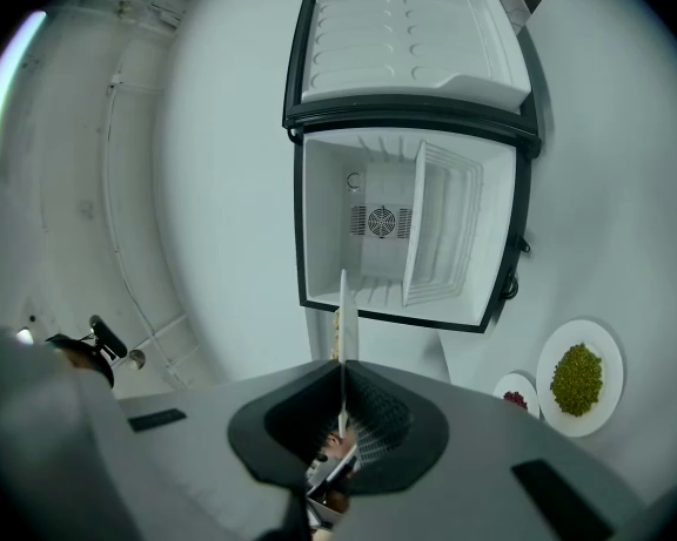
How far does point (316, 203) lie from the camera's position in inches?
15.92

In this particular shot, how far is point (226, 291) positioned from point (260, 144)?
1.006 m

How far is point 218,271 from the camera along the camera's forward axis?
1159 mm

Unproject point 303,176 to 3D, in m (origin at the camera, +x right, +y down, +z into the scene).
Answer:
(-0.074, -0.198, 0.348)

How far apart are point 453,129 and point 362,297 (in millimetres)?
411

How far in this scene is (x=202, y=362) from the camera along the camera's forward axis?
1849 mm

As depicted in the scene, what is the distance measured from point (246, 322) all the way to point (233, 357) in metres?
0.683

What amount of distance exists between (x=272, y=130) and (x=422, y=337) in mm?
1437

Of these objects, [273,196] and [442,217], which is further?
[273,196]

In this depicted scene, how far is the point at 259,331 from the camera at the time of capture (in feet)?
4.050

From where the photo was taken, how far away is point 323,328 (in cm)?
122.0

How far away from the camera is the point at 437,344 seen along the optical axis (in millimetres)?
996

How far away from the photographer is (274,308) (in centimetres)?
109.0

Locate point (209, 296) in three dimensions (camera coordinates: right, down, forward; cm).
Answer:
(-107.9, 20.9, 130.5)

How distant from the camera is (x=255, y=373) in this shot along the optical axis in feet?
5.017

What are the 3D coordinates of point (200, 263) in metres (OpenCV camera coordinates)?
(-1.083, -0.061, 1.205)

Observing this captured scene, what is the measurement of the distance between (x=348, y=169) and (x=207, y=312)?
5.524 feet

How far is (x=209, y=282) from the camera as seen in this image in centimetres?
123.8

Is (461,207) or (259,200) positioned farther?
(259,200)

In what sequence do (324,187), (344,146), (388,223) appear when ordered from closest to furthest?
(344,146), (324,187), (388,223)

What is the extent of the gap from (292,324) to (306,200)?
0.907 m

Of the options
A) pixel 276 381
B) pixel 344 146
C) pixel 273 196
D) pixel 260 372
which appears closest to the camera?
pixel 276 381

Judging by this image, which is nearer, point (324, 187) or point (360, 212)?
point (324, 187)
